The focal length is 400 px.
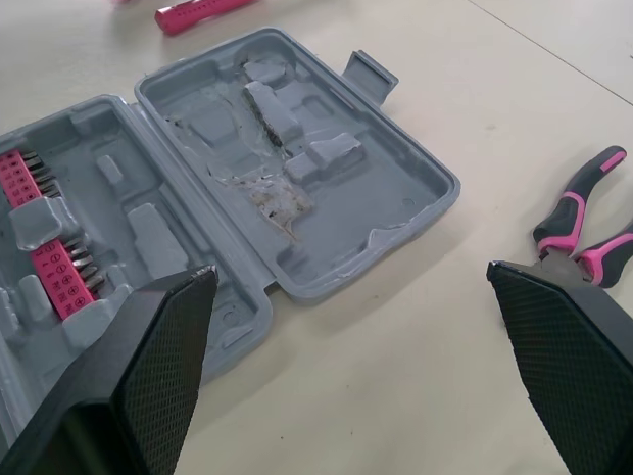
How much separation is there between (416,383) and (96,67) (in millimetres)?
326

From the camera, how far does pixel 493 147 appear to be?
0.917 ft

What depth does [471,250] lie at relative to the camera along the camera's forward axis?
0.760ft

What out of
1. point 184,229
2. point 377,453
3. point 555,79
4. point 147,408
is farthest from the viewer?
point 555,79

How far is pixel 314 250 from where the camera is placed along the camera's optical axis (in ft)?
0.72

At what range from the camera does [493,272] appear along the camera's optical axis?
0.09 meters

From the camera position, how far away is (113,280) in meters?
0.20

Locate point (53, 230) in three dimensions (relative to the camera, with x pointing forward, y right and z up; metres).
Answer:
(0.211, -0.139, 0.004)

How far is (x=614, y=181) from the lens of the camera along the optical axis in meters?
0.26

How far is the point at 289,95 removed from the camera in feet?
0.95

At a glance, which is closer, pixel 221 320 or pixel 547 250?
pixel 221 320

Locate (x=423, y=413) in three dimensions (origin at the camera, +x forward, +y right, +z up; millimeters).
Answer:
(185, 50, -81)

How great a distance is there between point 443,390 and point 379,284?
0.202ft

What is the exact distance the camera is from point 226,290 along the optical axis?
202mm

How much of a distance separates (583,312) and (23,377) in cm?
21.3

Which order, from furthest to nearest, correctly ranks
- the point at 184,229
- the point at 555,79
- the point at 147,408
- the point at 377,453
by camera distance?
the point at 555,79 → the point at 184,229 → the point at 377,453 → the point at 147,408

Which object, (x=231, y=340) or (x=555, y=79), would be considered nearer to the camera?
(x=231, y=340)

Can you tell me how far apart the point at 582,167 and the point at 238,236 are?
0.23 metres

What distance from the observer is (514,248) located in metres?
0.23

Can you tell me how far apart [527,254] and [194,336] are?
0.21m

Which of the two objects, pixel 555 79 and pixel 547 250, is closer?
pixel 547 250

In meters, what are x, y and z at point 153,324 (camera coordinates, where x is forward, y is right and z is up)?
(0.069, -0.028, -0.015)
